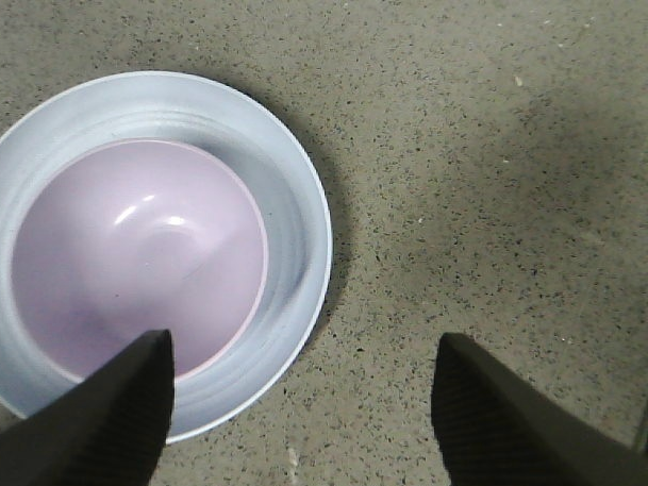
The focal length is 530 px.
[request] The bowl at pixel column 190, row 111, left or right of the fingertips, and how much? No need to be exact.
[reply] Left 74 mm
[request] How much do I need to move up or down, in my own frame, to center the gripper on the bowl at pixel column 190, row 111? No need to be exact.
[reply] Up 23 mm
[request] how much further forward from fingertips to the bowl at pixel column 190, row 111
No need to be exact.
[reply] 252 mm
